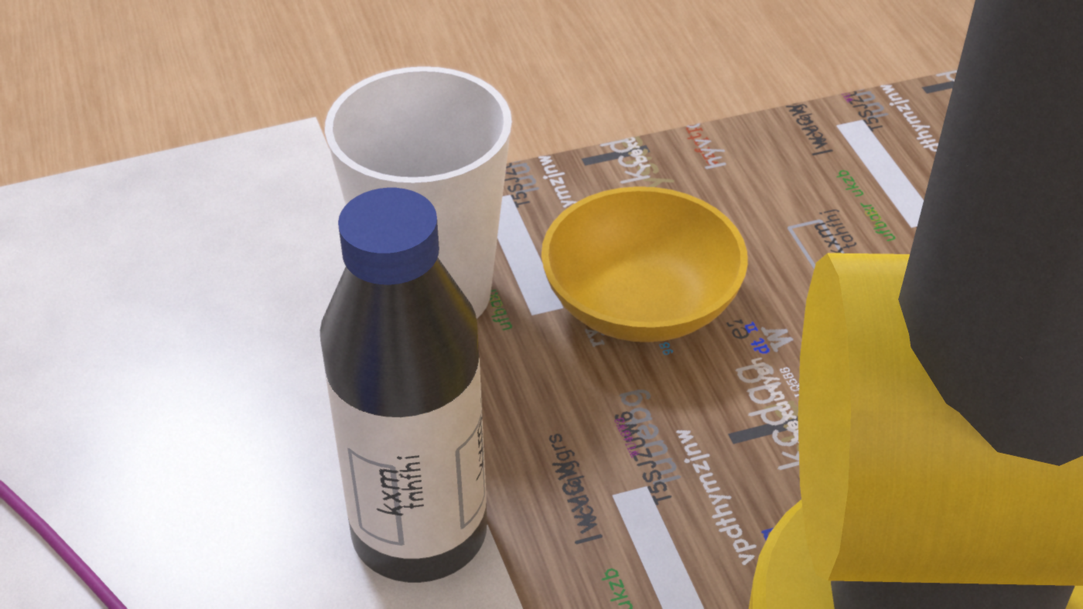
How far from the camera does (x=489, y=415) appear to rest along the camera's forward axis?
613mm

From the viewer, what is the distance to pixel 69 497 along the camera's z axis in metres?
0.581

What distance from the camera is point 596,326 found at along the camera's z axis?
0.619 metres

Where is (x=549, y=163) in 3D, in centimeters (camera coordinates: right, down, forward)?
(0.4, -6.7, 72.4)

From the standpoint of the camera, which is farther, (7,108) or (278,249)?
(7,108)

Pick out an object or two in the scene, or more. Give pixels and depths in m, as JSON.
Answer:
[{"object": "cup", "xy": [431, 142], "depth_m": 0.638}]

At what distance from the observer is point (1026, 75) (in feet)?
1.042

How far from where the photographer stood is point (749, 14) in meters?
1.938

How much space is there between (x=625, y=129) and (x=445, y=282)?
4.317 feet

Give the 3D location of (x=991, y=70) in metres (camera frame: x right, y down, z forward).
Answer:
(0.097, -0.050, 0.327)

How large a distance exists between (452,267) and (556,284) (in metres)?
0.045

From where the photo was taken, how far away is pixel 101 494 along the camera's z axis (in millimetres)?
582

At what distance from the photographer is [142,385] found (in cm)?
62.2

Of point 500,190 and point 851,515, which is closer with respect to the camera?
point 851,515

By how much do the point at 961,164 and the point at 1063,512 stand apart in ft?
0.353

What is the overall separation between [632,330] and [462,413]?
12.8 centimetres

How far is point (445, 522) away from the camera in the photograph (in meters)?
0.533

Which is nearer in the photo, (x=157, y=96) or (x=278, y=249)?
(x=278, y=249)
